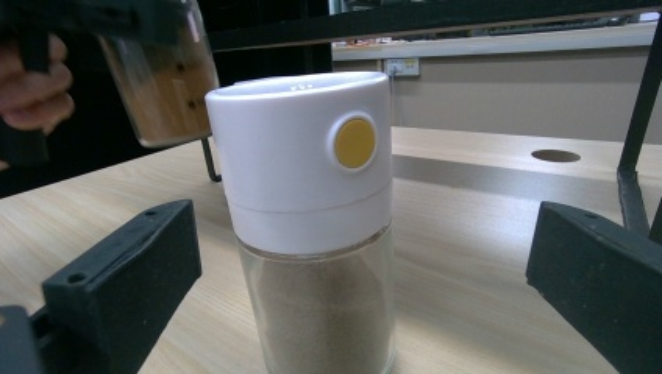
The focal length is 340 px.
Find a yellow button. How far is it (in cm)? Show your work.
Position in the image: (355, 142)
Opposite edges: (355, 119), (355, 167)
Apparent span = 167 − 119 = 48 px
True span ≈ 1.3 cm
Distance from the camera = focal length × true span / apparent span = 340 × 1.3 / 48 = 9.2 cm
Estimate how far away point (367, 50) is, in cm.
170.2
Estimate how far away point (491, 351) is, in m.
0.18
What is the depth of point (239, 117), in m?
0.09
